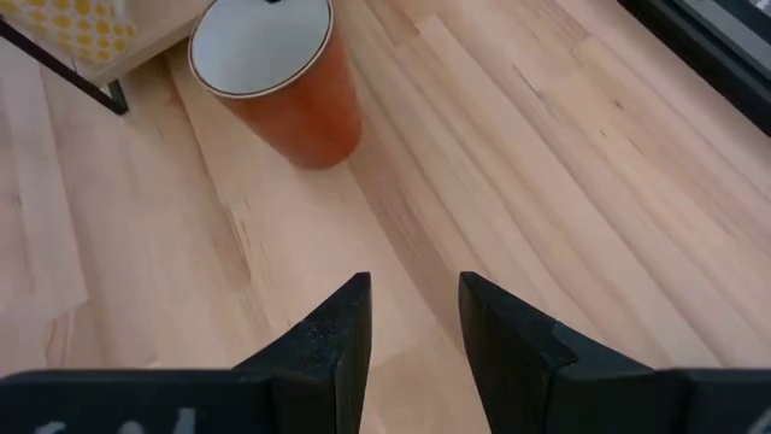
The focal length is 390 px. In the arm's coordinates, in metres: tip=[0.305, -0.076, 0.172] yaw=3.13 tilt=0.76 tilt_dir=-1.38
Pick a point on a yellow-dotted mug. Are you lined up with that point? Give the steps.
Yellow-dotted mug: pixel (87, 25)
Where the gripper would land if lowered straight down: (446, 339)
Error right in the picture ~ -0.271 m
Error up in the picture ~ 0.240 m
Picture right, in the arm's axes = (cos(yaw), sin(yaw)) = (cos(3.13), sin(3.13)) = (-1.000, 0.012)
Picture up, in the arm's axes = (-sin(yaw), cos(yaw)) = (-0.012, -1.000)
Move = error right * picture right + error up * picture up = -0.271 * (-1.000, 0.012) + 0.240 * (-0.012, -1.000) = (0.268, -0.243) m
Target = tip + move = (0.305, -0.076) + (0.268, -0.243) = (0.573, -0.319) m
Distance to move = sqrt(0.268**2 + (-0.243)**2) = 0.362 m
Lined up (within 0.02 m)? 0.362 >= 0.02, so no
